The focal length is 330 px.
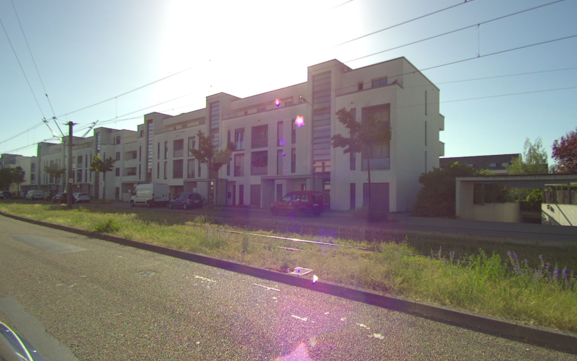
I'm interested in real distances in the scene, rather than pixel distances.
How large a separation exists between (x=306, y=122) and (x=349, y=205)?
8756mm

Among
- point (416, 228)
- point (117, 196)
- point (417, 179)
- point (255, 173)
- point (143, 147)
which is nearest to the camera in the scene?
point (416, 228)

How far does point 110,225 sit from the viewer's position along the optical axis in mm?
10779

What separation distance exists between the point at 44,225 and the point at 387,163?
72.8 ft

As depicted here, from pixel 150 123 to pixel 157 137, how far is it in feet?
13.4

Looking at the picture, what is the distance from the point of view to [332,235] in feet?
37.6

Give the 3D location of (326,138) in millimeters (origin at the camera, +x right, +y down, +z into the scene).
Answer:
(3456, -3676, 29930)

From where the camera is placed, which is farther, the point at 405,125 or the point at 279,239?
the point at 405,125

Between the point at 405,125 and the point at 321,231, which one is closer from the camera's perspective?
the point at 321,231

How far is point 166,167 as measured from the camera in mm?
46751

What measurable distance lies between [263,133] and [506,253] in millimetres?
30398

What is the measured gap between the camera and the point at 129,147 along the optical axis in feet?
189

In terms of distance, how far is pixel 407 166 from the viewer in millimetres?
27438

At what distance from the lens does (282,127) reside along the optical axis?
109 feet

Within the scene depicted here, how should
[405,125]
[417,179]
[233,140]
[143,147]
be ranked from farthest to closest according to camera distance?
[143,147] → [233,140] → [417,179] → [405,125]

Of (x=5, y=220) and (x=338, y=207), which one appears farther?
(x=338, y=207)

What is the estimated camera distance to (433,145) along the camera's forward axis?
33.2 metres

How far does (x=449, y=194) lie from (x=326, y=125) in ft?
40.9

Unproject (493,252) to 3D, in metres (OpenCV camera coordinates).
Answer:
(5.29, 1.80, 8.53)

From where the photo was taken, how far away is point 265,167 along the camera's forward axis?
3445cm

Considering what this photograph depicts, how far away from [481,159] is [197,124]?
185 ft

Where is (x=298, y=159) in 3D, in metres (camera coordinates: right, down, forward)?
(0.99, -1.93, 31.62)

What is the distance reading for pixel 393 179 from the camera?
2567 cm
